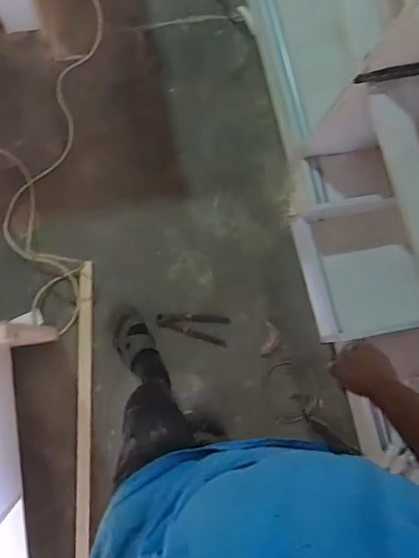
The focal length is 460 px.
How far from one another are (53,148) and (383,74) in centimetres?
111.4

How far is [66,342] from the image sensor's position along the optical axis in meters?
1.363

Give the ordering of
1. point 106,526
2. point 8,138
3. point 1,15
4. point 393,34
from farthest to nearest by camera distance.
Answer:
1. point 8,138
2. point 1,15
3. point 393,34
4. point 106,526

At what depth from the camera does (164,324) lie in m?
1.454

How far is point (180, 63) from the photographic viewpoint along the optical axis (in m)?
1.601

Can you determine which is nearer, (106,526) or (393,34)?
(106,526)

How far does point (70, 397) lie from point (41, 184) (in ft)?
2.207

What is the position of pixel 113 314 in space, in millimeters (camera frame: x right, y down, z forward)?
(-314, 107, 1428)

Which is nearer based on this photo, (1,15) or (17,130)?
(1,15)

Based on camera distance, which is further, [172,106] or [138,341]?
[172,106]

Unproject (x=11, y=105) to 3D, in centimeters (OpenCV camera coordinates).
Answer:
(-72.6, -63.5, 152.4)

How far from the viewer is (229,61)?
161.1 centimetres

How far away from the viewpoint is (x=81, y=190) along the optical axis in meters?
1.430

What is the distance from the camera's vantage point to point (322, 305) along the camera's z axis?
4.340 ft

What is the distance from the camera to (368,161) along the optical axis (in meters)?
1.311

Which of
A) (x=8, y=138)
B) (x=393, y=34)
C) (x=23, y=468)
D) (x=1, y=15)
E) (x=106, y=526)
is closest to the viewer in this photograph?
(x=106, y=526)

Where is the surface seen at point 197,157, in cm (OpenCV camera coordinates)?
(-5.5, -44.0, 160.9)

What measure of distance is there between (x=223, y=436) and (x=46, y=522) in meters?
0.554

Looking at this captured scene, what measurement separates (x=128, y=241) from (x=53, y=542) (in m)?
0.877

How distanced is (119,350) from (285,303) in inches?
21.86

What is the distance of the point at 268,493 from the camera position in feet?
1.312

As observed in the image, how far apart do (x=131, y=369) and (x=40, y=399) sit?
27.9cm

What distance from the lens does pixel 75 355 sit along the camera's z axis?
4.497 ft
